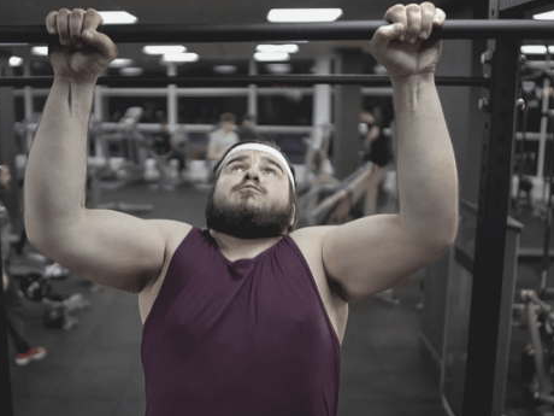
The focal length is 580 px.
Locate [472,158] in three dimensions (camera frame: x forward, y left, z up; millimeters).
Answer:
(3596, -1155, 294)

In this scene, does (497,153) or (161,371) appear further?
(497,153)

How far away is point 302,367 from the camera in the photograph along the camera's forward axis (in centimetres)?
101

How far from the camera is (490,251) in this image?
154cm

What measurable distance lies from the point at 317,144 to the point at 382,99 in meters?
3.14

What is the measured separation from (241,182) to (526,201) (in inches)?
309

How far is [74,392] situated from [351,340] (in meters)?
1.74

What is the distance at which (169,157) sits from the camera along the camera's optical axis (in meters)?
9.32

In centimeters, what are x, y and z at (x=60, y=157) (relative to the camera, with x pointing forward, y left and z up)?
(101, 39, 9)

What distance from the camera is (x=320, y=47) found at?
7.39 metres

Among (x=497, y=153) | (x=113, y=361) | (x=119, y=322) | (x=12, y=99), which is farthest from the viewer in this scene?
(x=12, y=99)

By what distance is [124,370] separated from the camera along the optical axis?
126 inches

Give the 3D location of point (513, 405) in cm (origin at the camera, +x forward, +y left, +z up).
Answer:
(301, -116, -98)

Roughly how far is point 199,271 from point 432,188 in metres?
0.44

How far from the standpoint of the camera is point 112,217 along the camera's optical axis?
111cm

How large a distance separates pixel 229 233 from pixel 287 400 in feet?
1.15

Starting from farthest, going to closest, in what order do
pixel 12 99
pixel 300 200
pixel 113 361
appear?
pixel 12 99
pixel 300 200
pixel 113 361

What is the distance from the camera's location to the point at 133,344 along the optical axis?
3576 mm

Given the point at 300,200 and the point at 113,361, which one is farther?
the point at 300,200

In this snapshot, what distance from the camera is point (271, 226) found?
1.17 meters

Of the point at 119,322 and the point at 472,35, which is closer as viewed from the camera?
the point at 472,35

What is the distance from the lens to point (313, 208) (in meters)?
5.04

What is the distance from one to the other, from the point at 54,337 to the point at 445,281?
8.00 feet
